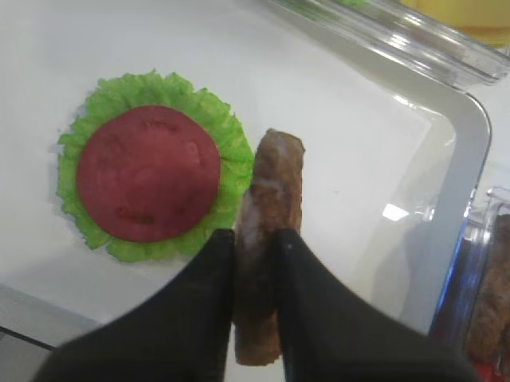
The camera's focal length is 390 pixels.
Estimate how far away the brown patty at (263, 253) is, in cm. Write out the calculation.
True span: about 7.6 cm
Edge pixels: (246, 364), (283, 132)
Apparent span = sqrt((283 - 246)^2 + (364 - 132)^2) = 235 px
Depth = focal length * true span / apparent span = 390 * 7.6 / 235 = 12.6 cm
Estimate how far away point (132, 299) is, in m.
0.247
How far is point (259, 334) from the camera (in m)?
0.116
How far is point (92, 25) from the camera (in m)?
0.256
